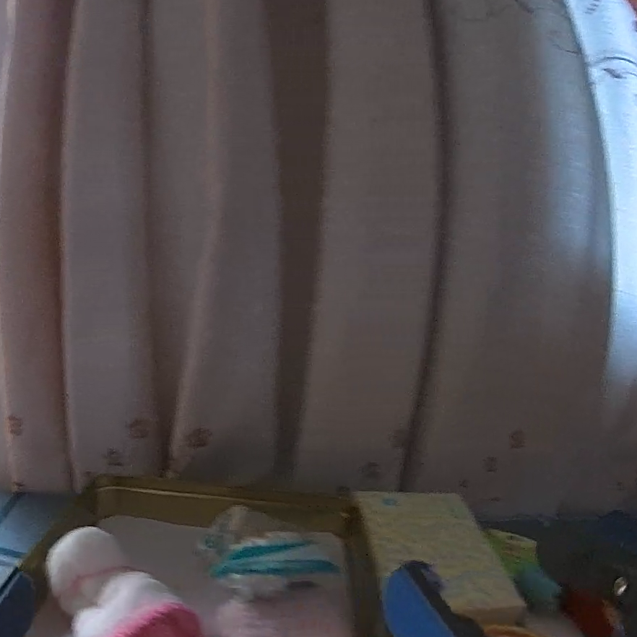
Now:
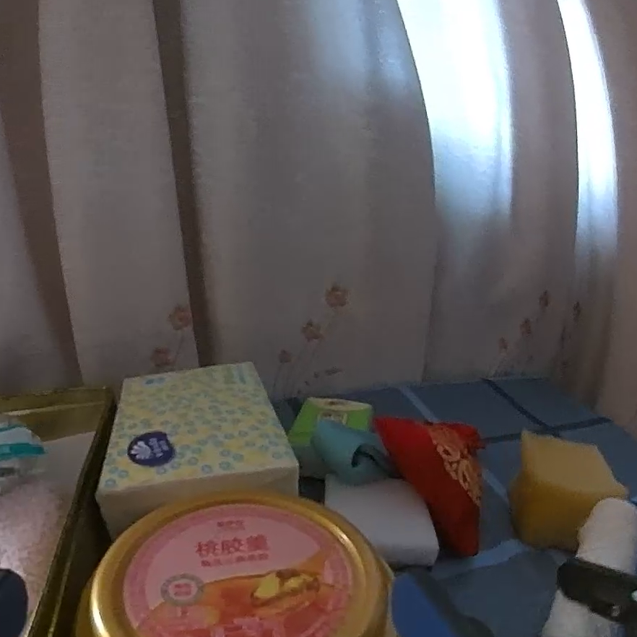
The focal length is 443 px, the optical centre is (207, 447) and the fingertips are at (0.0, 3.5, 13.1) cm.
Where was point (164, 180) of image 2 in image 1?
[420, 315]
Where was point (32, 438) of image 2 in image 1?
[327, 555]
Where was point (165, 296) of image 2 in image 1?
[392, 418]
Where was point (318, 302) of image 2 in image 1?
[501, 442]
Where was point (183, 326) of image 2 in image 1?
[399, 446]
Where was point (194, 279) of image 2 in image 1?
[417, 406]
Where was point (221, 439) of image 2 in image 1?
[473, 576]
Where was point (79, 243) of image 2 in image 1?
[334, 353]
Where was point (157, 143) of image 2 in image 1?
[422, 278]
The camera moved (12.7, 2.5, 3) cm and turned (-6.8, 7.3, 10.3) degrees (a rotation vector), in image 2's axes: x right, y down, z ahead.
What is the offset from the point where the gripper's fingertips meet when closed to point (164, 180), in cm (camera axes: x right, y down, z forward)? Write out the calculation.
In image 1: (420, 315)
Lens distortion: too large to triangulate
Depth ≈ 26.2 cm
Right of the camera ≈ -3.0 cm
Down from the camera ≈ -18.2 cm
Offset = (right, down, depth) − fingertips = (-3.0, -18.2, 26.2) − (0.0, 3.5, 13.1) = (-3.0, -21.7, 13.1) cm
Between the fingers? no
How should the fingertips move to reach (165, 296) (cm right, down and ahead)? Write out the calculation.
In image 1: (392, 418)
Lens distortion: too large to triangulate
Depth ≈ 31.4 cm
Right of the camera ≈ -3.1 cm
Down from the camera ≈ -11.2 cm
Offset = (right, down, depth) − fingertips = (-3.1, -11.2, 31.4) − (0.0, 3.5, 13.1) = (-3.1, -14.7, 18.3) cm
Between the fingers? no
